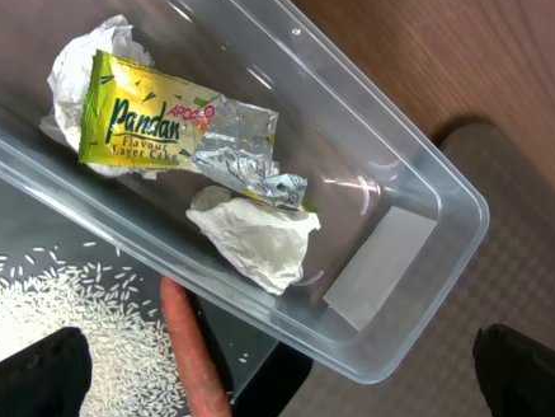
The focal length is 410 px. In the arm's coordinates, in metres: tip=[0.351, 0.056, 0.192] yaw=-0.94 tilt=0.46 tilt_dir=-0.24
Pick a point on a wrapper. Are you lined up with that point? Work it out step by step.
Wrapper: at (169, 118)
Where the gripper would land: (173, 206)
Offset right in the picture ≈ -0.005 m
Offset up in the picture ≈ 0.057 m
Picture right, in the arm's axes = (cos(yaw), sin(yaw)) = (cos(-0.94), sin(-0.94)) = (0.590, -0.808)
Picture up, in the arm's axes = (-sin(yaw), cos(yaw)) = (0.808, 0.590)
Move = offset right × picture right + offset up × picture up = -0.005 × (0.590, -0.808) + 0.057 × (0.808, 0.590) = (0.043, 0.038) m
Goal = tip + move = (0.351, 0.056) + (0.043, 0.038) = (0.394, 0.094) m
Length of the move = √(0.043² + 0.038²) = 0.057 m
Lined up (within 0.02 m)? 0.057 ≥ 0.02, so no
